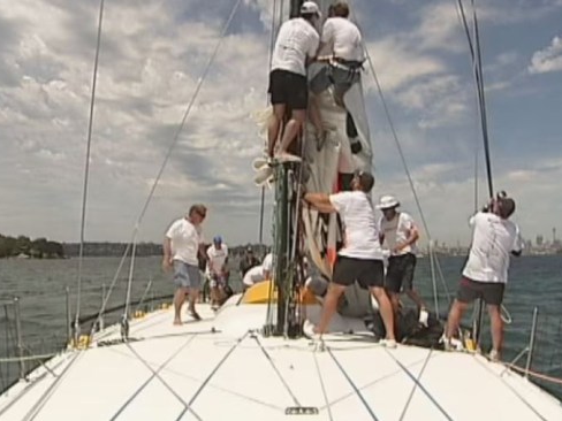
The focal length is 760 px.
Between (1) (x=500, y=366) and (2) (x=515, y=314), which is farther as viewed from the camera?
(2) (x=515, y=314)

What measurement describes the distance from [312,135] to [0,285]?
121 feet

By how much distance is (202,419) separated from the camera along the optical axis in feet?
13.7

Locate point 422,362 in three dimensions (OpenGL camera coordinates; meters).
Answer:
(1.00, -1.08, -5.41)

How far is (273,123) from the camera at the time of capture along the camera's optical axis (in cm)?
668

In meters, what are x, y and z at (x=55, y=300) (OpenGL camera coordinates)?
(-7.75, -3.11, -26.33)

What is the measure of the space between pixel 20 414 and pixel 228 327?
2.43m

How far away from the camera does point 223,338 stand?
6208mm

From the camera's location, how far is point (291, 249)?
6.50m

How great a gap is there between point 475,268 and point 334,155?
1.57 m

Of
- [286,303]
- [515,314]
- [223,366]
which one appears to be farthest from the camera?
[515,314]

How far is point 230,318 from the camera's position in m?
6.89

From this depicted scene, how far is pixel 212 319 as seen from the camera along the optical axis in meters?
8.26

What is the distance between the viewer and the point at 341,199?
620cm

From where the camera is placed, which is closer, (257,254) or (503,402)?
(503,402)

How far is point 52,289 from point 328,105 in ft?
106

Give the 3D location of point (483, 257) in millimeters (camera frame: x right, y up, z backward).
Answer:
(1729, -399, -6505)

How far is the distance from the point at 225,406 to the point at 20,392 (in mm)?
1610

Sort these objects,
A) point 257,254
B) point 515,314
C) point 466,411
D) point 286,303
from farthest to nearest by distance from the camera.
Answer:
1. point 515,314
2. point 257,254
3. point 286,303
4. point 466,411

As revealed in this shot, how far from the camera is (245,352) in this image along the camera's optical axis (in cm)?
556

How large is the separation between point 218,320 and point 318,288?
38.5 inches

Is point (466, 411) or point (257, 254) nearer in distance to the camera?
point (466, 411)

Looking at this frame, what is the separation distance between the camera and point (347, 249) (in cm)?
615
